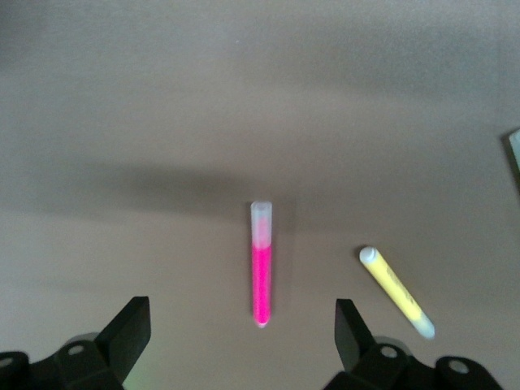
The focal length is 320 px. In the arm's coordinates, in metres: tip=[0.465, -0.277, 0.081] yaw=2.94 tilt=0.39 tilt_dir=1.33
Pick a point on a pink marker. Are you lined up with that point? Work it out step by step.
Pink marker: at (261, 209)
Going straight down, the gripper lands at: (250, 224)
Gap right in the image ≈ 0.009 m
Gap up in the image ≈ 0.013 m
Image right, in the arm's axes = (cos(yaw), sin(yaw)) = (cos(2.94), sin(2.94)) = (-0.980, 0.200)
Image up, in the arm's axes = (-sin(yaw), cos(yaw)) = (-0.200, -0.980)
Move = gap right × image right + gap up × image up = 0.009 × (-0.980, 0.200) + 0.013 × (-0.200, -0.980) = (-0.011, -0.011) m
Goal = tip + move = (0.465, -0.277) + (-0.011, -0.011) = (0.454, -0.288) m
Distance to move = √((-0.011)² + (-0.011)²) = 0.016 m
Lined up (within 0.02 m)? 0.016 < 0.02, so yes
